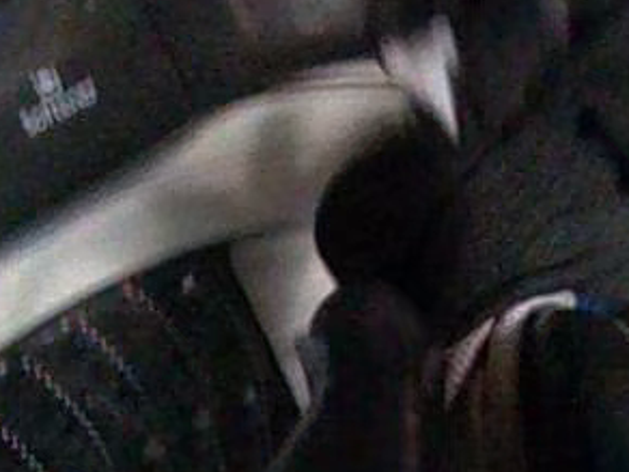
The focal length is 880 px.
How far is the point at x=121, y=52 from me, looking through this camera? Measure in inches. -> 12.9 inches
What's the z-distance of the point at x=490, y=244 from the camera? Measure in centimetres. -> 10.2 centimetres
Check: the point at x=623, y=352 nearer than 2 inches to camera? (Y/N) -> N
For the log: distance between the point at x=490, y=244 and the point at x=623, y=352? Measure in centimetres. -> 2.6 centimetres
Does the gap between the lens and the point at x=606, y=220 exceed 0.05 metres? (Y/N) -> Y
